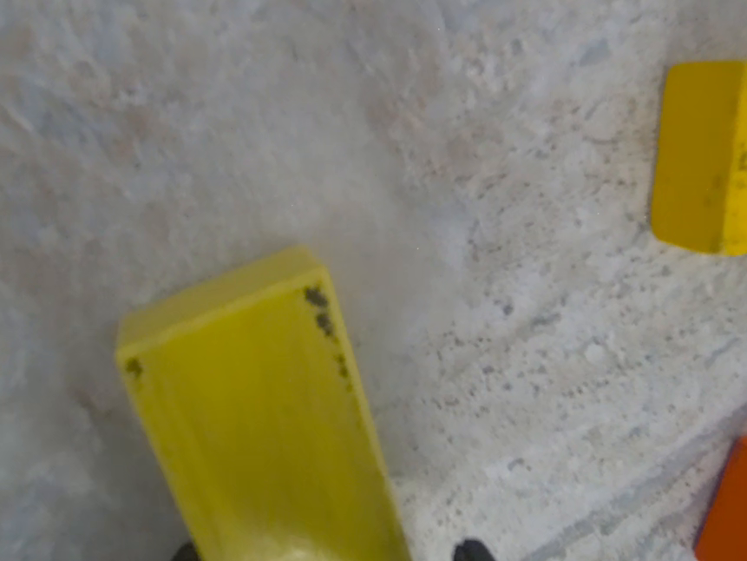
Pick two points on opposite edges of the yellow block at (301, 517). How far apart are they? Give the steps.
Real size ≈ 2.6 cm
Opposite edges: (199, 552), (388, 489)
Size in pixels = √((388 − 199)² + (552 − 489)²) = 199 px
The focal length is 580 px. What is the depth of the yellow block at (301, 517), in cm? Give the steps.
Distance from the camera = focal length × real size / size in pixels = 580 × 2.6 / 199 = 7.6 cm
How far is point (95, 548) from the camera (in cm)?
9.0
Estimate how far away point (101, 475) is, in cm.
8.8
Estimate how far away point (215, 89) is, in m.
0.081
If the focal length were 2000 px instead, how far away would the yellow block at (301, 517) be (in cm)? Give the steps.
Distance from the camera = focal length × real size / size in pixels = 2000 × 2.6 / 199 = 26.1 cm
